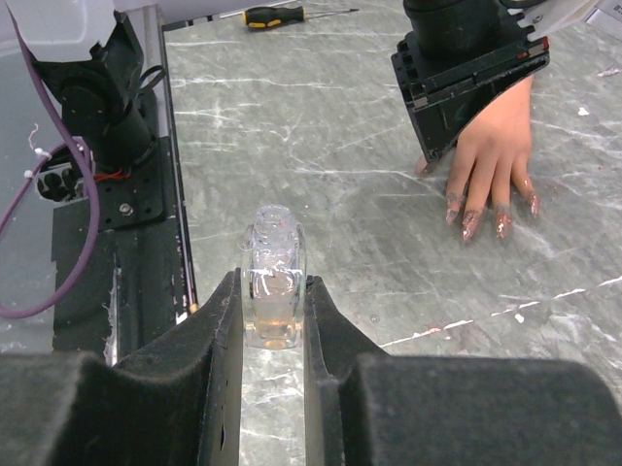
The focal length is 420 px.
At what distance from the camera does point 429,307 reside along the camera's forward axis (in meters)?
0.35

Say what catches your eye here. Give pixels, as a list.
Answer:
- clear bottle [273, 248]

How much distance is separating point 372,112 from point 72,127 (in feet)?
1.01

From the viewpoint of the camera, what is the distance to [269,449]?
61 millimetres

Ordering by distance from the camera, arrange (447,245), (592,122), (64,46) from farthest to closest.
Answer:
(592,122) > (447,245) > (64,46)

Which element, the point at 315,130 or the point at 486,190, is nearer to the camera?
the point at 486,190

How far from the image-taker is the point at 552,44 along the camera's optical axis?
0.52 m

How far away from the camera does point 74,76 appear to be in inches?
13.10

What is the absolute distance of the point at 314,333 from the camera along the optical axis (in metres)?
0.09

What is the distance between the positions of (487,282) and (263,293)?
29.3 centimetres

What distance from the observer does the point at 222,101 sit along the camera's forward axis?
503 millimetres

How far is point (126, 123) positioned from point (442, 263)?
1.056 feet

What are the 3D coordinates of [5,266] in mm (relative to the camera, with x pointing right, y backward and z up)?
(-298, -395, -33)

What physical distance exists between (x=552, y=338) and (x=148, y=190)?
1.271 ft

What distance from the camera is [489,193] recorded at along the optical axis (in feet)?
1.33

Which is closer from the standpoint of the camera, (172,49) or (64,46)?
(64,46)

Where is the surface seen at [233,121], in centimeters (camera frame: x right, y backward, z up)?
(-9.0, -48.4, 12.9)

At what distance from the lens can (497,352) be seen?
13.08 inches
